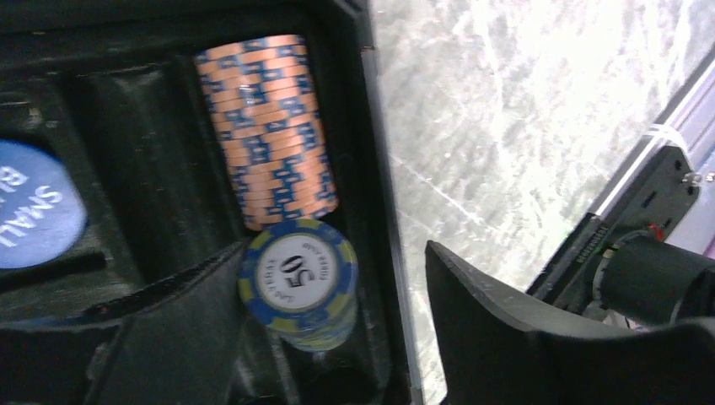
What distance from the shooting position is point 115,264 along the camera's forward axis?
142 millimetres

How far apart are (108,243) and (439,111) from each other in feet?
0.558

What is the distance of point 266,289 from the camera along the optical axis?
0.405 ft

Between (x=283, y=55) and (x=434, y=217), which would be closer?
(x=283, y=55)

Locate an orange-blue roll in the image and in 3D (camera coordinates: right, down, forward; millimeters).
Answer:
[271, 126], at (-30, -27, 128)

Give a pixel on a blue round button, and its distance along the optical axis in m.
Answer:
[34, 203], 0.134 m

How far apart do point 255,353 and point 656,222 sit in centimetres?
32.1

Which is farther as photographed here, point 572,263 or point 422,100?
point 572,263

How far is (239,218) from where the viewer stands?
5.98 inches

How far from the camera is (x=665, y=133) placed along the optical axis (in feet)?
0.911

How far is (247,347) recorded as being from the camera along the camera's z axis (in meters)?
0.182

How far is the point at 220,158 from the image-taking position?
5.66 inches

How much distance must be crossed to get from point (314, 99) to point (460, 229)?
0.136 m

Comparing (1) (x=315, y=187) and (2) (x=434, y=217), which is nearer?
(1) (x=315, y=187)

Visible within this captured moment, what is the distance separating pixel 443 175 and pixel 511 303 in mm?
140

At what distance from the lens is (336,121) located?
14.6 cm

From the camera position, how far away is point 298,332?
0.397 feet

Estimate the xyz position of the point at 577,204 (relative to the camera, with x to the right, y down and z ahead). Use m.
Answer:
(0.163, 0.000, 0.267)

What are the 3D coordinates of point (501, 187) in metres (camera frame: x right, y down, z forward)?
(0.094, -0.011, 0.236)
